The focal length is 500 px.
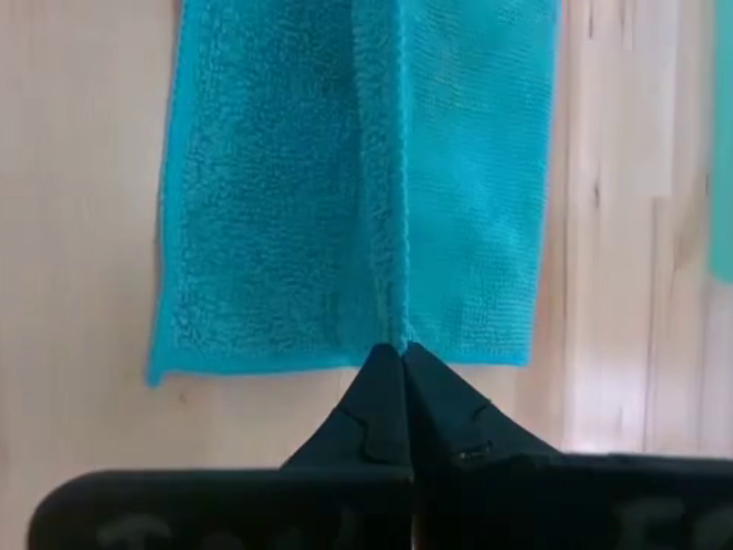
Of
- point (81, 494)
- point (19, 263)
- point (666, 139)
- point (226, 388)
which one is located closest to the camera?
point (81, 494)

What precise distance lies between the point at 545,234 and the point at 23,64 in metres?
0.192

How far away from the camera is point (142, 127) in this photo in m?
0.121

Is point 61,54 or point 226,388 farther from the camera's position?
point 226,388

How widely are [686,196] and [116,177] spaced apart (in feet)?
0.987

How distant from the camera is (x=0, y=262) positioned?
4.15 inches

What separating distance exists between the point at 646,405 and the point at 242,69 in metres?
0.274

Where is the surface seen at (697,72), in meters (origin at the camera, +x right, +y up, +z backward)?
(0.186, 0.114, -0.287)

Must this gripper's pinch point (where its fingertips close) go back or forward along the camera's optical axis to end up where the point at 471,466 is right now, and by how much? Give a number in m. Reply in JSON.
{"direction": "back", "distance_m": 0.049}

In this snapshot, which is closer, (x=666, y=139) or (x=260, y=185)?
(x=260, y=185)

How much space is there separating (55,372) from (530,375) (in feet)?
0.593

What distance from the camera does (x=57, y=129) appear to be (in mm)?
110

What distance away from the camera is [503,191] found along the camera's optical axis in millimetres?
196

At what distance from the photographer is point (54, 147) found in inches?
4.33

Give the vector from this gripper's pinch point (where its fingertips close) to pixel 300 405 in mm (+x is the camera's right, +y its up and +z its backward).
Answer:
(-26, -21, -43)

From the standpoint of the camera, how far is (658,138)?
269 millimetres

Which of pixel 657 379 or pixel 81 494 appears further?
pixel 657 379

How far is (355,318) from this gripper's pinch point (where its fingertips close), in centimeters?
4.4

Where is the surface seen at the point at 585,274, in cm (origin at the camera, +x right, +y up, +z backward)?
(10.3, 0.0, -23.8)

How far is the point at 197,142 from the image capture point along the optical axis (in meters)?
0.129

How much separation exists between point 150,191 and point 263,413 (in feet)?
0.231

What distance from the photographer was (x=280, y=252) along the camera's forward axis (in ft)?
0.471

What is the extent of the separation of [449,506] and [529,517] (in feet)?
0.078

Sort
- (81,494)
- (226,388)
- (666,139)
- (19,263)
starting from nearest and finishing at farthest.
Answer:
(81,494), (19,263), (226,388), (666,139)

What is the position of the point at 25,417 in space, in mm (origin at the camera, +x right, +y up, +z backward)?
(-79, -33, -110)

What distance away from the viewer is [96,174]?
0.378 feet

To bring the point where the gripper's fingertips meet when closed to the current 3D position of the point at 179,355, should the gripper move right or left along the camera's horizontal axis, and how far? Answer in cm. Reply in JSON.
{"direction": "left", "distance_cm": 5.5}
